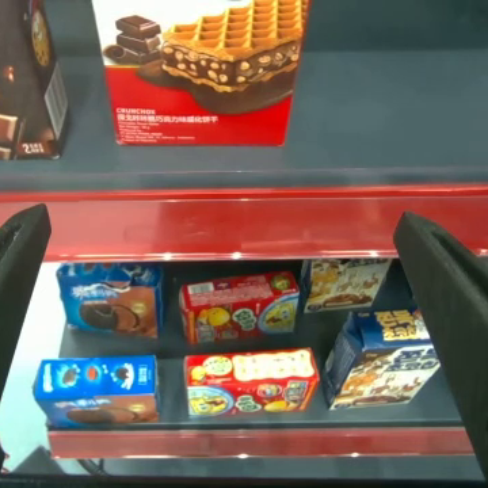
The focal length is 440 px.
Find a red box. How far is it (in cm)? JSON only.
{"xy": [246, 381], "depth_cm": 48.0}
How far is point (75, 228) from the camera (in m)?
0.234
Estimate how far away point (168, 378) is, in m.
0.552
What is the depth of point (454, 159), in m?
0.237
